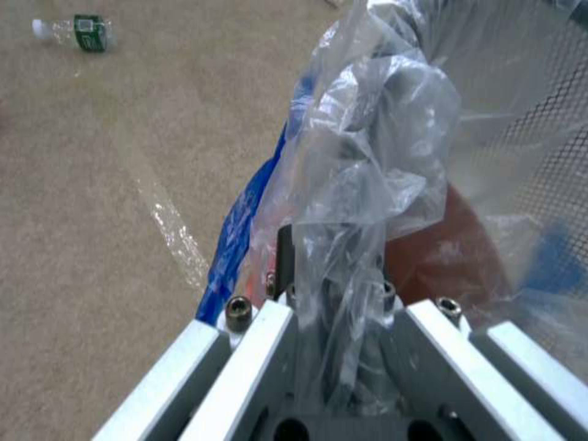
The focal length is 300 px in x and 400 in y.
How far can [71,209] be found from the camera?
520 mm

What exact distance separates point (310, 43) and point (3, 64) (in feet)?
2.659

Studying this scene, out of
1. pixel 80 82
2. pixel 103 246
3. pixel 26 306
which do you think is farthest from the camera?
pixel 80 82

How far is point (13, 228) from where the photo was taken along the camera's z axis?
48.2 cm

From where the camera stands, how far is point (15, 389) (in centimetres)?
37.5

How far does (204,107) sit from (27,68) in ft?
1.329

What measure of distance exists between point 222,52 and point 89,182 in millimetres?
483

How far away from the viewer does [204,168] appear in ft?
2.062

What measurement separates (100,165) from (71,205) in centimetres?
8.6

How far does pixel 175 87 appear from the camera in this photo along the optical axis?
0.753 meters

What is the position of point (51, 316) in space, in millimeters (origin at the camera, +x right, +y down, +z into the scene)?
(-352, 105, 425)

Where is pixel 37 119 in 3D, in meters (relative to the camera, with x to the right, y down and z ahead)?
(-0.536, -0.157, 0.612)

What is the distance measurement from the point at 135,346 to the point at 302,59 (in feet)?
2.546

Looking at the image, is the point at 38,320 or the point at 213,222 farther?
the point at 213,222

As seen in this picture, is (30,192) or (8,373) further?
(30,192)

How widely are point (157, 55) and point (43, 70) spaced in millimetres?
257

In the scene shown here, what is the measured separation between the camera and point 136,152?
0.617 m

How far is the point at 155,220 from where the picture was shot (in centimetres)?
54.0

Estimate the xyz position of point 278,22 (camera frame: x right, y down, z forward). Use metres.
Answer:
(-0.059, -0.524, 1.054)

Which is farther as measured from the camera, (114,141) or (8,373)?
(114,141)

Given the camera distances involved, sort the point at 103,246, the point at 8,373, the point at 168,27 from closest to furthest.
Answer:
the point at 8,373 → the point at 103,246 → the point at 168,27

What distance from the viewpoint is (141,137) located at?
64.0 cm

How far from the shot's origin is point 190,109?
0.719m
